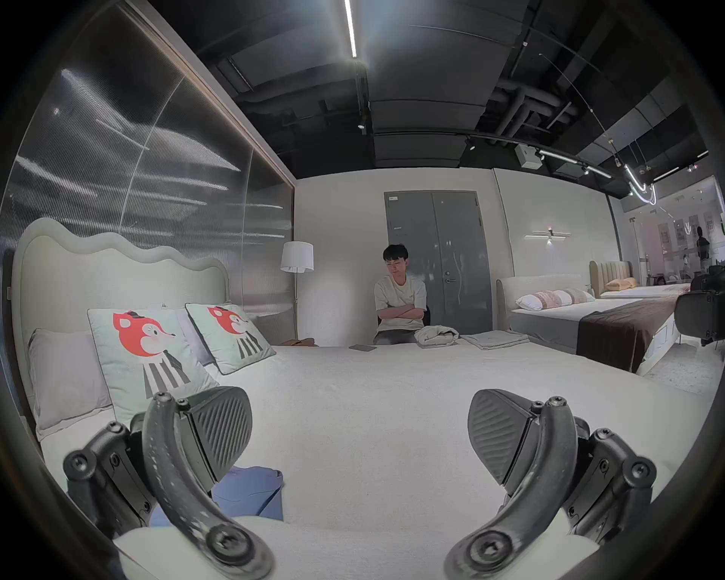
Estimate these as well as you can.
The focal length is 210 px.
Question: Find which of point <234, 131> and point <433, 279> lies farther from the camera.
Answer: Point <433, 279>

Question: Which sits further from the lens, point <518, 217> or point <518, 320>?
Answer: Point <518, 217>

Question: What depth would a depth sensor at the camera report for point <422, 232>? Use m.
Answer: 2.84 m

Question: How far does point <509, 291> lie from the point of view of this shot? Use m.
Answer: 2.48 m

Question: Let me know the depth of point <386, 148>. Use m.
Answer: 2.49 m

